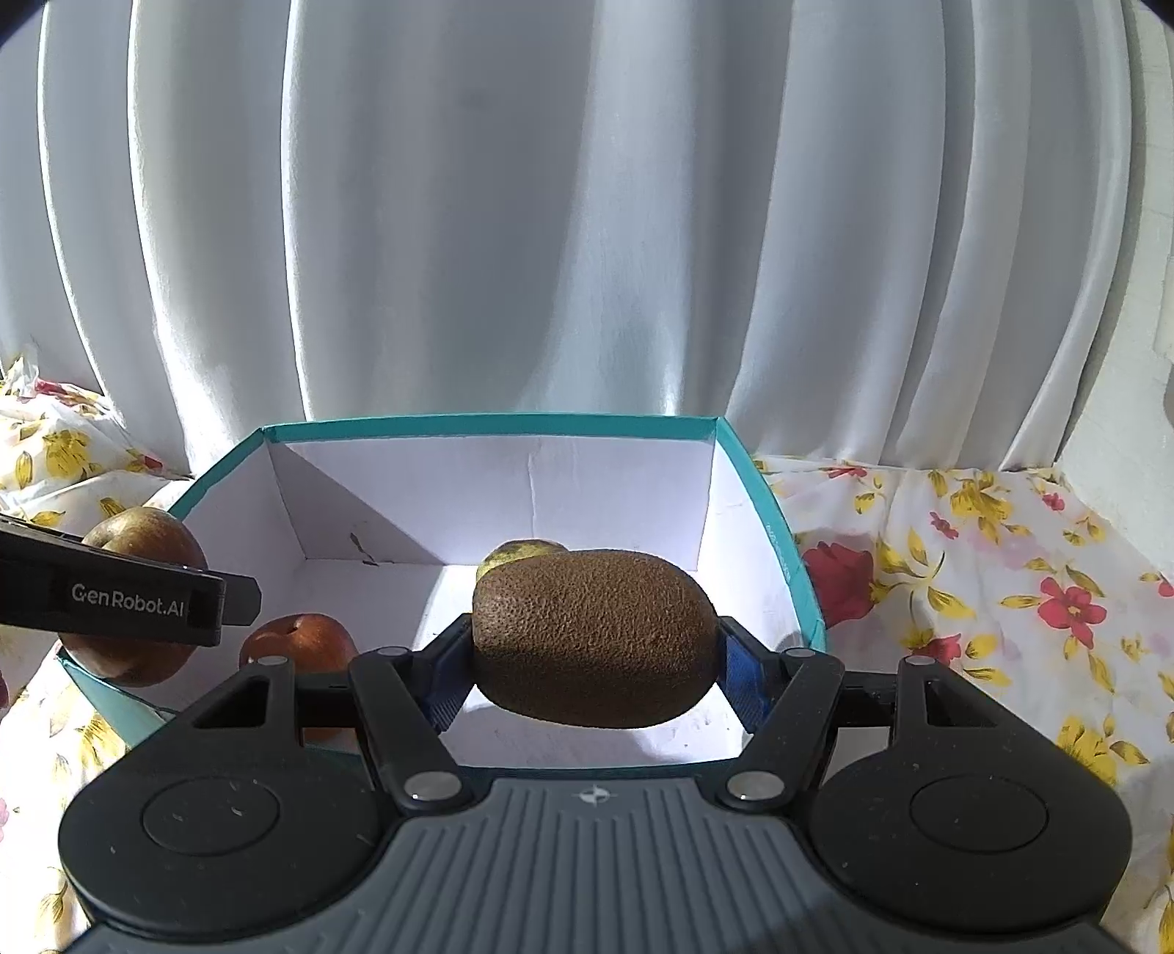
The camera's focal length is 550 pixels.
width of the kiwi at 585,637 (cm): 5.5
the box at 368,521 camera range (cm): 33.0
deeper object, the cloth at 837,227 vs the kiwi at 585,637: cloth
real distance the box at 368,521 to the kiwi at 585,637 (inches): 10.2
